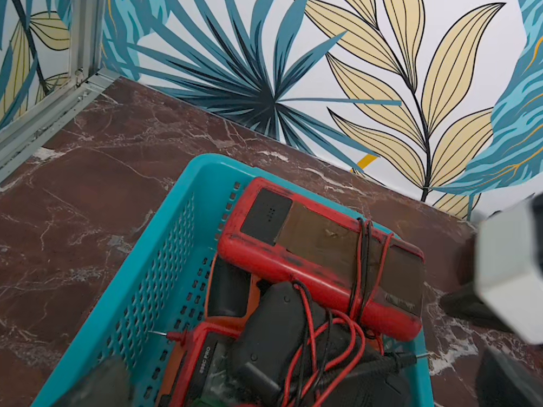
Is the red multimeter at (285, 237) at a distance of less than 10 cm from the tips of the gripper fingers? Return a boolean. Answer: false
